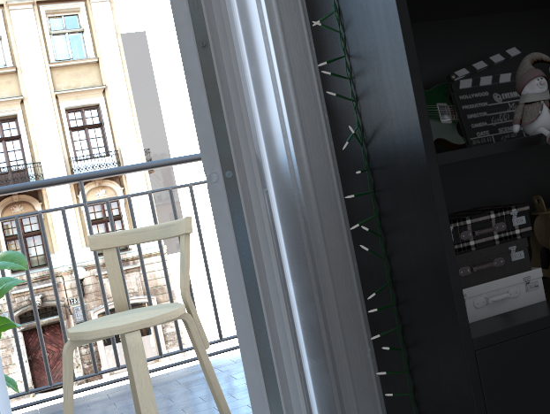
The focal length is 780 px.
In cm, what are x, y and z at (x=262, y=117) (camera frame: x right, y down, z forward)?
(-3, -19, 166)

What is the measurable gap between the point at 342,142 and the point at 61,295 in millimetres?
22505

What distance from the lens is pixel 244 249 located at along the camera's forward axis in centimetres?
109

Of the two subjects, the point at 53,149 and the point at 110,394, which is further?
the point at 53,149

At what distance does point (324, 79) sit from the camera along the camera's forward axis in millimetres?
1536

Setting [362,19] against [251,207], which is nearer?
[251,207]

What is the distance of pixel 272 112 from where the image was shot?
1.60m

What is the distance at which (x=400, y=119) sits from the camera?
1.29m

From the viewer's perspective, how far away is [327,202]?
157cm

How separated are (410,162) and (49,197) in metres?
22.8

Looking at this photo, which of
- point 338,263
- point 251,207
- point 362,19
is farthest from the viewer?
point 338,263

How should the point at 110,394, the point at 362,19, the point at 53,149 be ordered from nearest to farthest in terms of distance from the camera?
the point at 362,19
the point at 110,394
the point at 53,149

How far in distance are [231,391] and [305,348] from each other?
4.94 feet

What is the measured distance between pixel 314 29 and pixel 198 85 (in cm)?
49

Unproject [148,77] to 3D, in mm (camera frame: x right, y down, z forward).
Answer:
(-7122, -7326, 44819)

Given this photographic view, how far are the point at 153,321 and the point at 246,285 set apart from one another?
55.1 inches

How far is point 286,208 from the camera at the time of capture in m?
1.63

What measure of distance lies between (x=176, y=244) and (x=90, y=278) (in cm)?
2159

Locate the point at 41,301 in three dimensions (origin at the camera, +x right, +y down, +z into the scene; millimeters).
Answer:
(-6617, 2665, 22703)

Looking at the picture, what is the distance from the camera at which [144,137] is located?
44578 millimetres

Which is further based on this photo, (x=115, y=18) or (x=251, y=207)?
(x=115, y=18)

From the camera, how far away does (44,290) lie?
22804mm

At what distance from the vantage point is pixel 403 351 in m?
1.44
